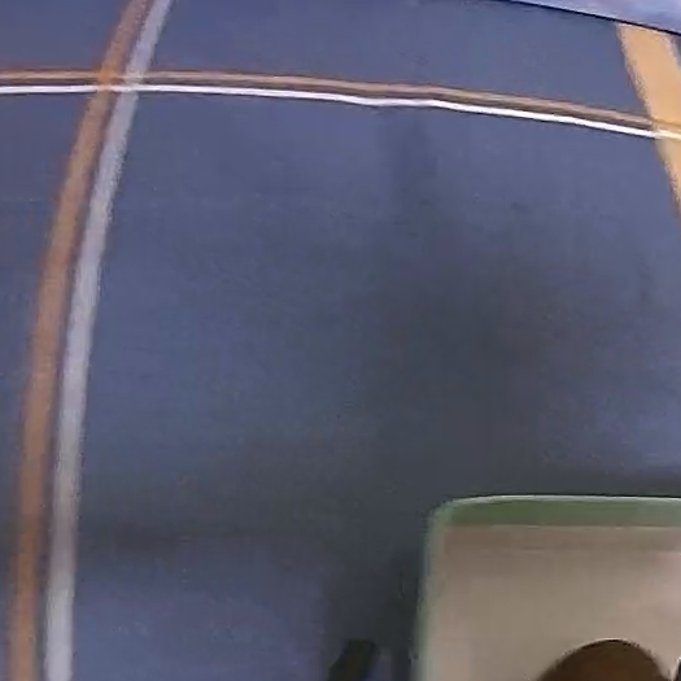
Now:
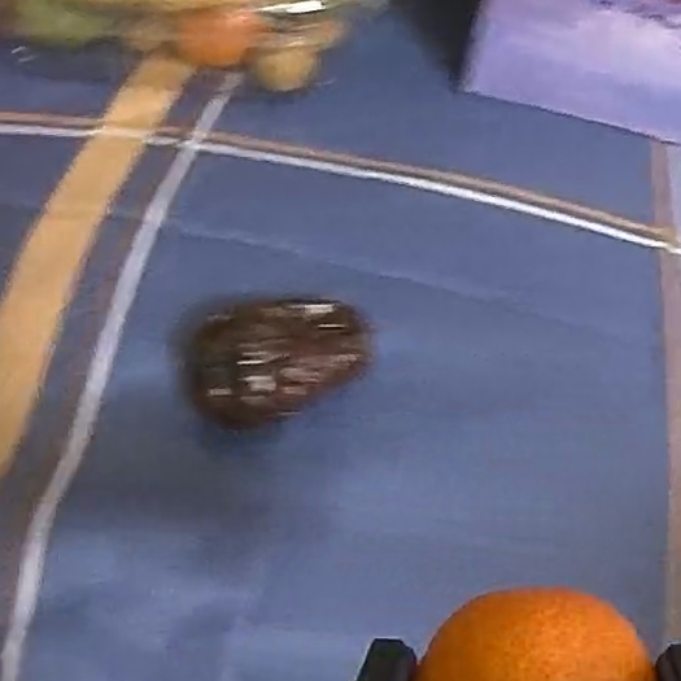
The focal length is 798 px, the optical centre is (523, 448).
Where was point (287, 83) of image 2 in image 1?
out of view
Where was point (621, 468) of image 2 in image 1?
out of view
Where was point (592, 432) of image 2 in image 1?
out of view
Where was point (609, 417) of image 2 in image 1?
out of view
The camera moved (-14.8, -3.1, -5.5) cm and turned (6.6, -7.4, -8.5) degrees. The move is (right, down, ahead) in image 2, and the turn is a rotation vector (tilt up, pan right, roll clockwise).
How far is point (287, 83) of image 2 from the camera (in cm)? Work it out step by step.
In image 1: out of view, so can't triangulate
Depth by eye: about 29.1 cm
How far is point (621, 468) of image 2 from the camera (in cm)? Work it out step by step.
In image 1: out of view, so can't triangulate
Depth by eye: about 25.5 cm
